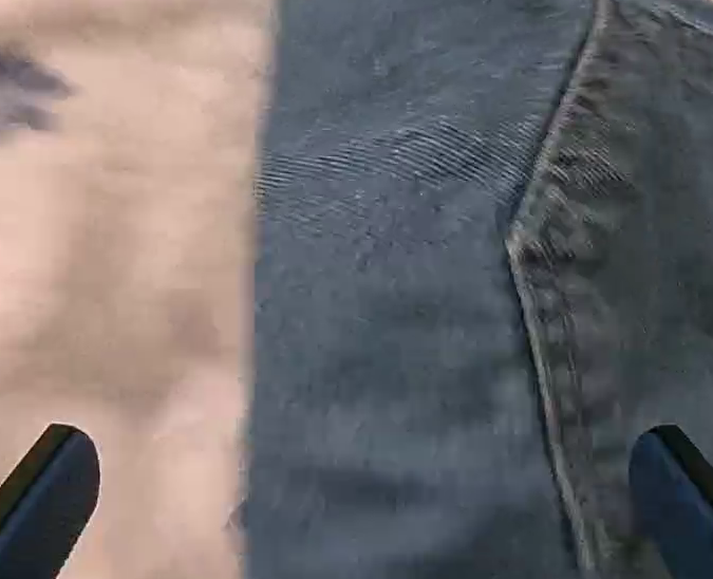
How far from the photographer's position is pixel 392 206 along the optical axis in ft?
0.401

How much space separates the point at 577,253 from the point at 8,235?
11.1 centimetres

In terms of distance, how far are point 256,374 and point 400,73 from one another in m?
0.067

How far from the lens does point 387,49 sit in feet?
0.420

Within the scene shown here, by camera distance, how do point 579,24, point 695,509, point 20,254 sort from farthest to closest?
point 579,24 → point 20,254 → point 695,509

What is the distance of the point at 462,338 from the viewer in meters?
0.120

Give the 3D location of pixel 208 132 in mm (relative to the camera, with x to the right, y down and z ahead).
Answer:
(-28, -30, 118)

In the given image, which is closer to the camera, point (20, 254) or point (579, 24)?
point (20, 254)

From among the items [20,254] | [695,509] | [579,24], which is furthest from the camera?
[579,24]

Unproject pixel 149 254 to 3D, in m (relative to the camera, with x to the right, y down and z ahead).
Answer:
(-0.038, -0.006, 0.113)

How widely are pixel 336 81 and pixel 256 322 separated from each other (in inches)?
2.02

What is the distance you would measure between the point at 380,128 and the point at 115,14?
0.196 feet

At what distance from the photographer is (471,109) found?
0.413ft

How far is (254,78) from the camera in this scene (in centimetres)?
12.2

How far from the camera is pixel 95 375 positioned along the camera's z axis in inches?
4.22

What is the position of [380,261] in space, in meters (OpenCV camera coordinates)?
(0.005, -0.005, 0.121)

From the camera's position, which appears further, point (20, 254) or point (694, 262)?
point (694, 262)

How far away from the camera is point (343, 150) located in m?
0.124

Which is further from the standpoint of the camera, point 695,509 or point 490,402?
point 490,402

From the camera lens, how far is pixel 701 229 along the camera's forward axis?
13.8 centimetres

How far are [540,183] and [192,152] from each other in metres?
0.068

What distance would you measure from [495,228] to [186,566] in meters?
0.086

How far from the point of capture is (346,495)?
0.370 ft
